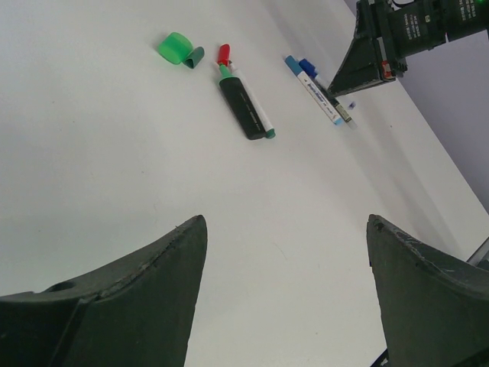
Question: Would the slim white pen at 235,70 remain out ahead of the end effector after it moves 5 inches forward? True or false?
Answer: True.

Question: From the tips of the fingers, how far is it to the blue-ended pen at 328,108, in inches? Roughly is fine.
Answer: approx 14 inches

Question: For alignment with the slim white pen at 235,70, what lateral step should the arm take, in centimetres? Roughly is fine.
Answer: Looks like 6 centimetres left.

